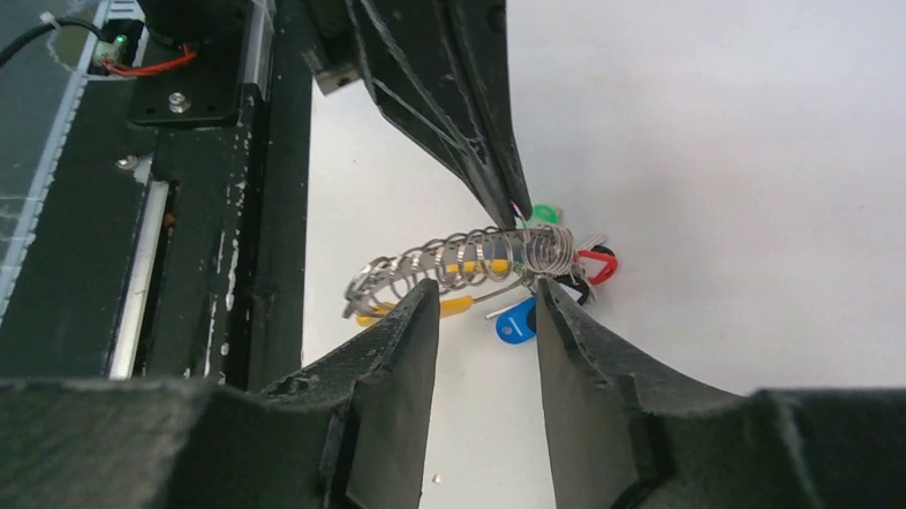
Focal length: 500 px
**If someone meant to list the red cap at (599, 265) and the yellow cap at (460, 305) from right to left but mistakenly went left to right, which would they name first, the red cap at (599, 265) or the yellow cap at (460, 305)?**
the yellow cap

**Which direction, left or right as seen in the image, should the red cap at (599, 265) be nudged to get it closer to the yellow cap at (460, 305)?**
left

